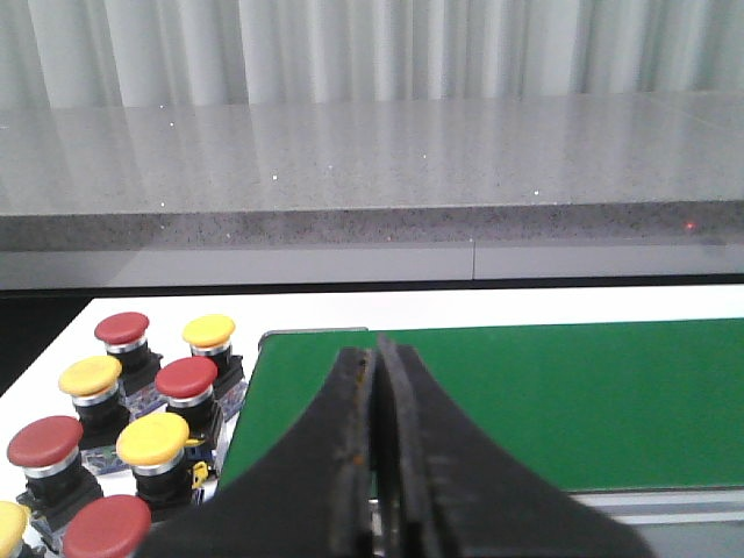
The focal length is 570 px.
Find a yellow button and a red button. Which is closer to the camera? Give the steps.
Yellow button: at (154, 438), depth ≈ 31.8 cm
Red button: at (109, 528), depth ≈ 26.5 cm
Comparison: 26.5 < 31.8
Answer: red button
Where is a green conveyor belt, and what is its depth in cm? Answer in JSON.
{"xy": [602, 406], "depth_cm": 33.8}
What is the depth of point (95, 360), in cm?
38.5
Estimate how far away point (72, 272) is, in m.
0.62
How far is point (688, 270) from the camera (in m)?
0.61
